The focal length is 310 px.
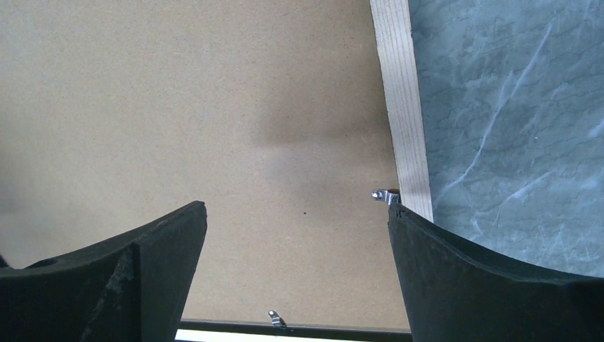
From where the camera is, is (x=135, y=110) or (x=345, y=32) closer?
(x=345, y=32)

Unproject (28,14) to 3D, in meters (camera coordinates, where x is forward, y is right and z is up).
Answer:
(0.192, -0.176, 0.097)

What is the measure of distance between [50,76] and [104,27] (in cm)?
6.4

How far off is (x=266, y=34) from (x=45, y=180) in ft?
0.783

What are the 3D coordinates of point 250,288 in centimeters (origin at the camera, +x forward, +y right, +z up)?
(25.6, -4.8, -9.9)

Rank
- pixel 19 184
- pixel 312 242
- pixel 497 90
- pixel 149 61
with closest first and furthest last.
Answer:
pixel 497 90 → pixel 149 61 → pixel 312 242 → pixel 19 184

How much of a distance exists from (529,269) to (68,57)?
261mm

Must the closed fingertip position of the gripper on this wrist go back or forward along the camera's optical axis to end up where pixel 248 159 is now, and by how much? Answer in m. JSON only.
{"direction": "forward", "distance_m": 0.048}

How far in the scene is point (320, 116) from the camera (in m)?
0.172

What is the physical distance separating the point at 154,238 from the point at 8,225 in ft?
1.035

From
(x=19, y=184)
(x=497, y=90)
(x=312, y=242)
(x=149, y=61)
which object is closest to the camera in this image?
(x=497, y=90)

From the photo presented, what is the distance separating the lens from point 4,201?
284mm

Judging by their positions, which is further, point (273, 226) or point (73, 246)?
point (73, 246)

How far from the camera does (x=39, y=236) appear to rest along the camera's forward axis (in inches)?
11.59

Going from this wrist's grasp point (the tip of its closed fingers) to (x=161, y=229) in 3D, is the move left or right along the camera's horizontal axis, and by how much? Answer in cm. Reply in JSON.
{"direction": "left", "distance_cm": 4.4}

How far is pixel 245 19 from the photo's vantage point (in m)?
0.160

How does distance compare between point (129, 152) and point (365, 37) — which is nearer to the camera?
point (365, 37)

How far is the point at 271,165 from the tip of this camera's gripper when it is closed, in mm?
53

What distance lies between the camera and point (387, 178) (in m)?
0.178

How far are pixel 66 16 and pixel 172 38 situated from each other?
7.3cm

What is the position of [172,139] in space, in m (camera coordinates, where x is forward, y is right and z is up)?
(0.205, -0.090, 0.020)

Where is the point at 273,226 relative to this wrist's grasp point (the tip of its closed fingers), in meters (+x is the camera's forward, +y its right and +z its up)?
(0.069, -0.018, -0.022)

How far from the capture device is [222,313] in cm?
27.9

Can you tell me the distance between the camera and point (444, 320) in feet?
0.284

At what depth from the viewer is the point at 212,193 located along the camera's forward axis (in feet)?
0.712

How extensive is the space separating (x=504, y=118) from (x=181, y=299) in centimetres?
16.9

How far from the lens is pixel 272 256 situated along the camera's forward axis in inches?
9.17
